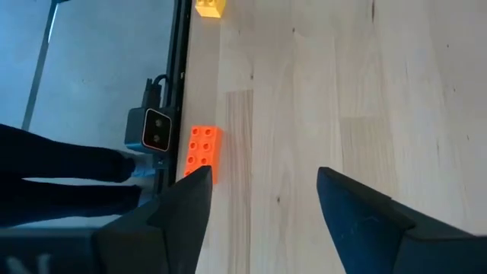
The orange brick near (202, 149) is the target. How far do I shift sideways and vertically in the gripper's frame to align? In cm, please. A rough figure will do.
Left 5 cm and down 5 cm

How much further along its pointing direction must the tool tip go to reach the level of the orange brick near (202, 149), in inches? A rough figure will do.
6 in

